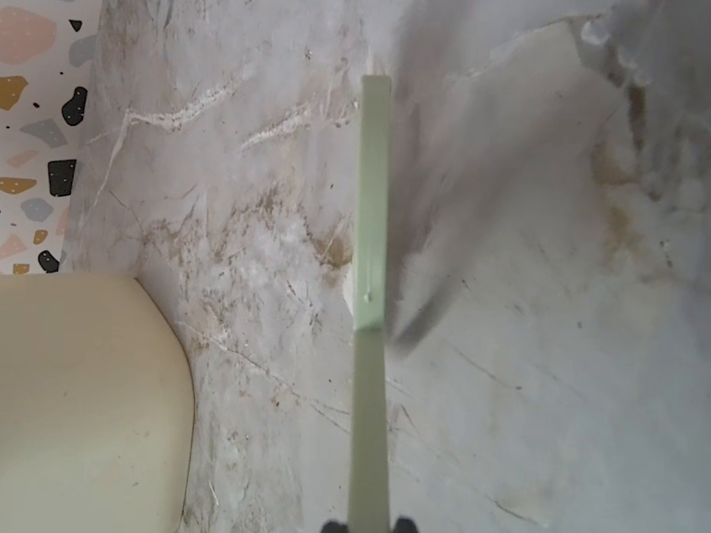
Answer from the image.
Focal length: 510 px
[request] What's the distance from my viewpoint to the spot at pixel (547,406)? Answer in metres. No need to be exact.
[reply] around 0.16 metres
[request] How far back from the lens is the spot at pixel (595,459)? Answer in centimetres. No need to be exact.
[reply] around 15 centimetres
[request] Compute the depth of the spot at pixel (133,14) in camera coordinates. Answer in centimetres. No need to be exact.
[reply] around 41 centimetres
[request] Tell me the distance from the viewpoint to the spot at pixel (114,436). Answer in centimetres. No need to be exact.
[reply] around 33 centimetres
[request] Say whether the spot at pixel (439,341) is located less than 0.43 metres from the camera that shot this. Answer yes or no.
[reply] yes
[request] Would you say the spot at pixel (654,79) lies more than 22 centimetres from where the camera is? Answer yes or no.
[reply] no
